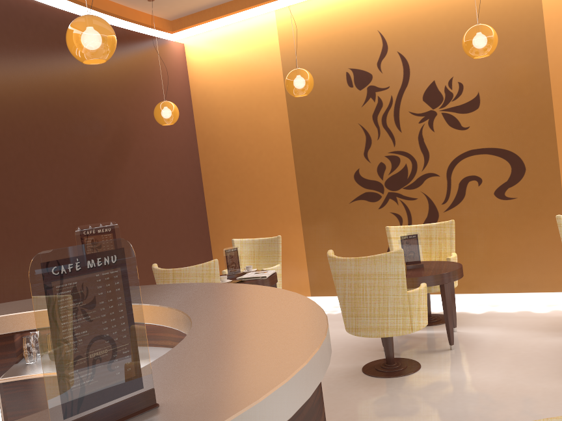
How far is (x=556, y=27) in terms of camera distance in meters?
5.95

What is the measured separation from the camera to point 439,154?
665 centimetres

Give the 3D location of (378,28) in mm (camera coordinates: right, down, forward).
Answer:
(1151, -2160, 6853)

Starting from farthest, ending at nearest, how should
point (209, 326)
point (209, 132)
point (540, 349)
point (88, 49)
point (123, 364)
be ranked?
point (209, 132)
point (540, 349)
point (88, 49)
point (209, 326)
point (123, 364)

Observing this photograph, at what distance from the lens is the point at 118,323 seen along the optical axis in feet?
4.40

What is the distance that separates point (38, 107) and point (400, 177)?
4.07 m

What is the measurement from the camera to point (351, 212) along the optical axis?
7.24 m

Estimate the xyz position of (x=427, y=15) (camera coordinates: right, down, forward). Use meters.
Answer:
(1.66, -2.21, 6.56)

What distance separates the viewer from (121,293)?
4.43 feet

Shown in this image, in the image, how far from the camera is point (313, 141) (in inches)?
292

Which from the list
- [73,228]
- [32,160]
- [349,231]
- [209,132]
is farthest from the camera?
[209,132]

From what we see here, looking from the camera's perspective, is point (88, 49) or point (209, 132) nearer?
point (88, 49)

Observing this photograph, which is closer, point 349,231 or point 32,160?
point 32,160

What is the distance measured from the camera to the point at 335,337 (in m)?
5.86

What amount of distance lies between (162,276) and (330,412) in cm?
205

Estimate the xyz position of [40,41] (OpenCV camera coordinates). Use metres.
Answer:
(-2.46, -1.72, 5.87)

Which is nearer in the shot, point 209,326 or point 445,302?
point 209,326

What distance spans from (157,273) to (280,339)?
3627 millimetres

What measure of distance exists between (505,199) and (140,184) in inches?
169

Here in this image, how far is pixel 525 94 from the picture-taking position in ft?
20.2

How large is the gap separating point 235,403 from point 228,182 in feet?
22.5

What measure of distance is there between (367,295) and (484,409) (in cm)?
113

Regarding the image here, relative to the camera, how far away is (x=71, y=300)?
1.26m
